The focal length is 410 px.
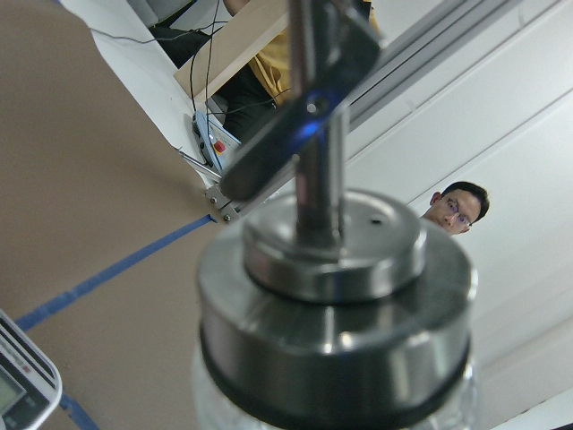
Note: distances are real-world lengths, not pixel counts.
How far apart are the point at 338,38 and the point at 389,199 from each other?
0.061 metres

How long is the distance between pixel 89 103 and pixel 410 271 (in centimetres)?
51.1

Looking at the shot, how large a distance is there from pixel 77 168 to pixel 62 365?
0.214 meters

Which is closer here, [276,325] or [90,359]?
[276,325]

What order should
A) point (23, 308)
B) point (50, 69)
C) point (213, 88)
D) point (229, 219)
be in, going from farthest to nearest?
point (213, 88) → point (229, 219) → point (50, 69) → point (23, 308)

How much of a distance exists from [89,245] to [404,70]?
1.399ft

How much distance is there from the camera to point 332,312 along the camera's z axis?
0.391 ft

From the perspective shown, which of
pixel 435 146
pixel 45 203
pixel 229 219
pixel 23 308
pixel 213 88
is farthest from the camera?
pixel 435 146

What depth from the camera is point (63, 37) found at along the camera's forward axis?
572mm

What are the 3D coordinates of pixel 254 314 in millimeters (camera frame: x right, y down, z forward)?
(-10, 29, 120)

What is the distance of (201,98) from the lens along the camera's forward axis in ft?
4.019

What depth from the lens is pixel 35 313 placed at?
282mm

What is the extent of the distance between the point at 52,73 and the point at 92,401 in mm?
395

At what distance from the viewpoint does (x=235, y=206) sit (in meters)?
0.607

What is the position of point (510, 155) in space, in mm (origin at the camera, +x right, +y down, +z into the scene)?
(1189, -310, 2204)

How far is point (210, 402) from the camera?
0.134m

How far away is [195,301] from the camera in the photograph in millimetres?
440

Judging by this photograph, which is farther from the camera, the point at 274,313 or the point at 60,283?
the point at 60,283

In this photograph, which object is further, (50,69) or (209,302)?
(50,69)

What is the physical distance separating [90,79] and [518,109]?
2.213 m

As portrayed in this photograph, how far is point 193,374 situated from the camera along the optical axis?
1.208 feet

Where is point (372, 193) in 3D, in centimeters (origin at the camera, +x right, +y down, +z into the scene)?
(3.2, -0.7, 15.5)

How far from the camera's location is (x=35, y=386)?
22.8 cm
